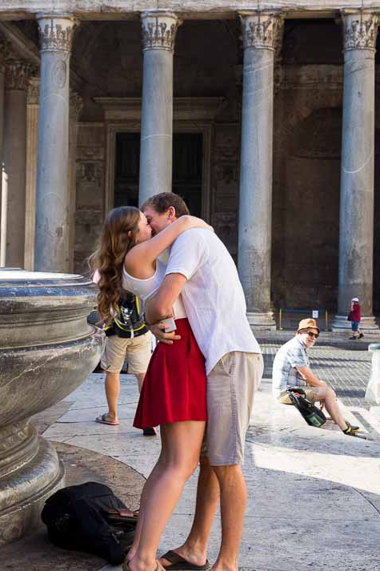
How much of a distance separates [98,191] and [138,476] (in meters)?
26.3

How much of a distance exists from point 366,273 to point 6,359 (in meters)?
18.1

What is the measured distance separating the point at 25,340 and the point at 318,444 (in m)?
3.23

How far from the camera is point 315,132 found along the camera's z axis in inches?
1147

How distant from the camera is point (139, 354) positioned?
6922 millimetres

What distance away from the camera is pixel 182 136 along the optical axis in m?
30.2

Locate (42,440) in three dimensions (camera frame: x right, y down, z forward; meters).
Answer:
(-0.87, 0.91, 4.70)

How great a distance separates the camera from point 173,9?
2038cm

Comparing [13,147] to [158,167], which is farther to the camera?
[13,147]

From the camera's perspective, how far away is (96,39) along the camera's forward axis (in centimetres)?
2944

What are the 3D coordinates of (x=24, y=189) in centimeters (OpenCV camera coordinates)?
(-546, -316, 2569)

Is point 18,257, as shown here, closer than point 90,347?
No

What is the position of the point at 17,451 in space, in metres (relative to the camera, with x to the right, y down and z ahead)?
(-0.91, 0.87, 4.18)

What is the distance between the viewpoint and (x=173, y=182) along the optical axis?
3021 centimetres

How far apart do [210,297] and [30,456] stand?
1.68 metres

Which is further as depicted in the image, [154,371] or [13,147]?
[13,147]

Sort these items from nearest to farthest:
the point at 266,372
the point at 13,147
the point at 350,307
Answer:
the point at 266,372 → the point at 350,307 → the point at 13,147

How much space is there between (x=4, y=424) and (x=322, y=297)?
25.7 metres

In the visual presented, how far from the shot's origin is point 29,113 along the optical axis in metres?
26.6

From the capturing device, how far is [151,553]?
319cm

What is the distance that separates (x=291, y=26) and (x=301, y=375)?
880 inches

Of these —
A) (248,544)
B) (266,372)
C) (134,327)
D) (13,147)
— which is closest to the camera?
(248,544)

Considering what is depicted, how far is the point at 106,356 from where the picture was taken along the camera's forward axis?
679 centimetres
